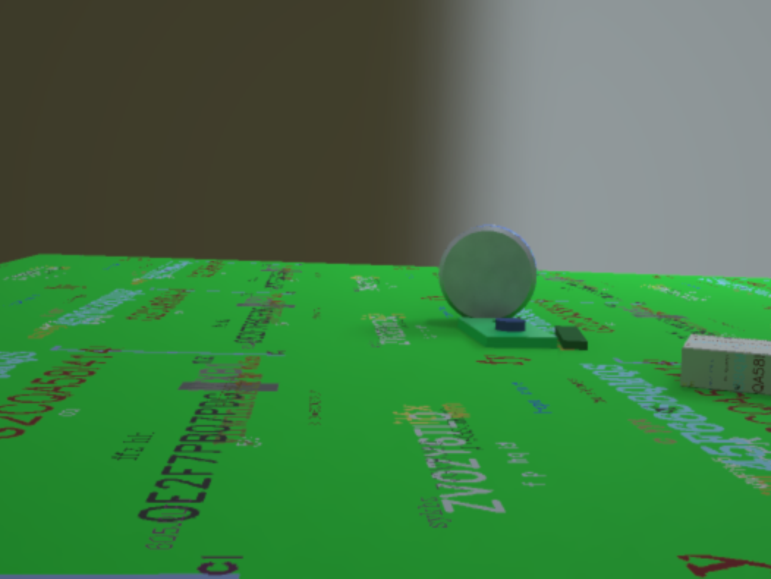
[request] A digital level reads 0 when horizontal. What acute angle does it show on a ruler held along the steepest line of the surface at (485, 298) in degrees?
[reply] 90°
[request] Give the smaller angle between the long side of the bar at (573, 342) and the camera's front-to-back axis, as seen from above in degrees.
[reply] 5°
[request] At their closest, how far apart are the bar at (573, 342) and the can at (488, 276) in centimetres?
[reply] 4.4 cm
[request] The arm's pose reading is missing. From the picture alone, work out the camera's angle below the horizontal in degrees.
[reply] 6°
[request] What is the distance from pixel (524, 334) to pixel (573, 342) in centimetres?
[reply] 3.7 cm
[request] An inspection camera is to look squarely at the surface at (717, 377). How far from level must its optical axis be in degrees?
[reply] 0°
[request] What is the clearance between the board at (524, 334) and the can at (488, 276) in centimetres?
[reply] 1.5 cm
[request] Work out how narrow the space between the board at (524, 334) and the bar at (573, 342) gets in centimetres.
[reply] 0.4 cm
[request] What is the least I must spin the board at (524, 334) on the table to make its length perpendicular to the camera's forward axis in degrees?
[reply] 83°
